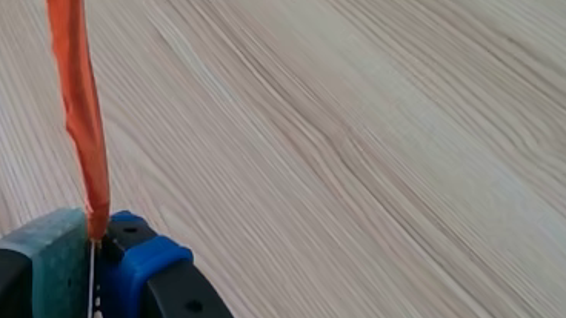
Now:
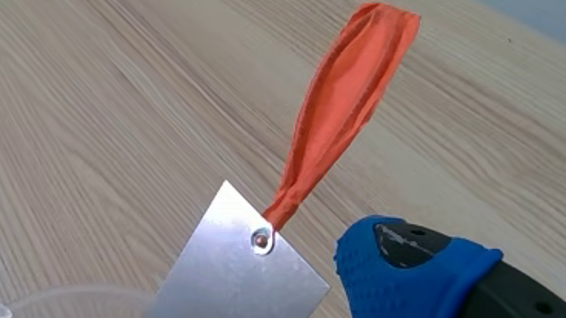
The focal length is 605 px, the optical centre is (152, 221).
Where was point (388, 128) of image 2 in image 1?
[428, 95]
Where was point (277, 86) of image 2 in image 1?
[317, 49]
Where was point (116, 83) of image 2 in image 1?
[154, 46]
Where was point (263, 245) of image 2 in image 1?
moved
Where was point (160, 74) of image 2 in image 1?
[199, 36]
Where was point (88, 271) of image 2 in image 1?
hidden
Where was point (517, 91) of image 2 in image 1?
out of view
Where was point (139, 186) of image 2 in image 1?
[174, 156]
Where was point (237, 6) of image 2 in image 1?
out of view
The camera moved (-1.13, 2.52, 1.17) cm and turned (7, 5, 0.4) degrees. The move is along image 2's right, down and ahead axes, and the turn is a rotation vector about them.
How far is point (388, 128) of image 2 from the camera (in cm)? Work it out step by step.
Same point in image 1: (428, 95)
Lens distortion: small
With the camera's turn undone = (428, 95) rotated by (-7, -5, -0.4) degrees = (362, 172)
Disparity in y = 172 - 128 = 44 px
Pixels from centre = 172 - 221 = -49 px
Depth = (focal length · move down - pixels from centre · move ahead) / disparity = (605 · 2.52 - (-49) · 1.17) / 44 = (1524.6 - (-57.33)) / 44 = 1581.93 / 44 = 36.0 cm
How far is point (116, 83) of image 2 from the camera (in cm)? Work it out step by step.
Same point in image 1: (154, 46)
Lens distortion: small
With the camera's turn undone = (154, 46) rotated by (-7, -5, -0.4) degrees = (101, 123)
Disparity in y = 123 - 83 = 40 px
Pixels from centre = 123 - 221 = -98 px
Depth = (focal length · move down - pixels from centre · move ahead) / disparity = (605 · 2.52 - (-98) · 1.17) / 40 = (1524.6 - (-114.66)) / 40 = 1639.26 / 40 = 41.0 cm
